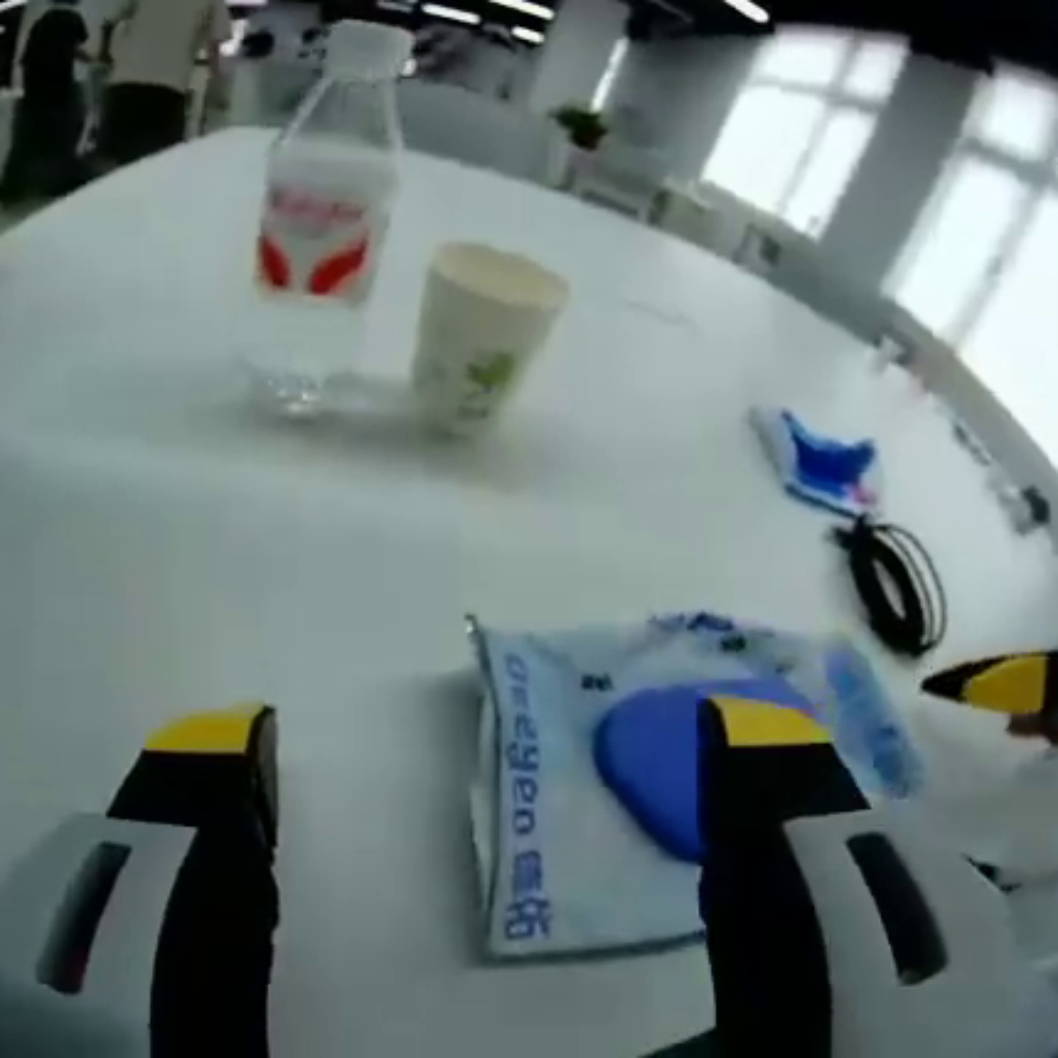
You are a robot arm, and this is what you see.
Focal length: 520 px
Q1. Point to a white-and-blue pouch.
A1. (668,781)

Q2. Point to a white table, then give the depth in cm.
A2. (77,572), 14.7 cm

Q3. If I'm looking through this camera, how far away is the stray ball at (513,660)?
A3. not in frame

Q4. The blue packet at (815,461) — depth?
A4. 36.0 cm

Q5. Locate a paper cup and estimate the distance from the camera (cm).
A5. (483,338), 21.8 cm

